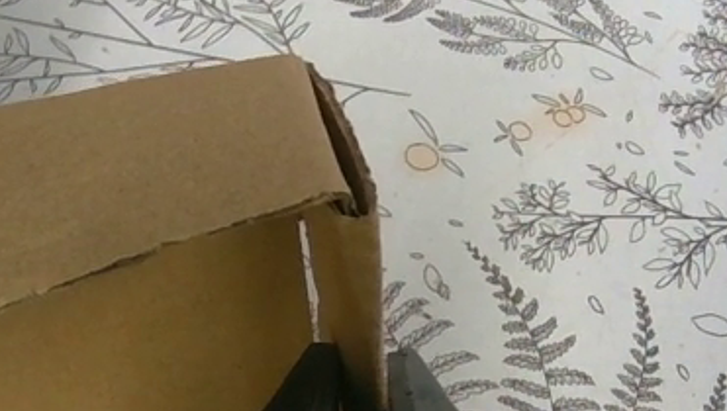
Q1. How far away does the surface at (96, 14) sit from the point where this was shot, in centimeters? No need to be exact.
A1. ~23 centimeters

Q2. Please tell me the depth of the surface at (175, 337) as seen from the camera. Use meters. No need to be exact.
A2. ~0.16 meters

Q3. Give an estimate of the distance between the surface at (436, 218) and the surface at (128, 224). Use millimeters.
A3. ~117 millimeters

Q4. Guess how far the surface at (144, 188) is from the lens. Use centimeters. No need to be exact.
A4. ~11 centimeters

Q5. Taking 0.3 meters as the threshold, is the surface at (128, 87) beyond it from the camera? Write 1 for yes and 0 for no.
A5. 0

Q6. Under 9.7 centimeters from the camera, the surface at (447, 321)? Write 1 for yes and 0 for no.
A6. 0

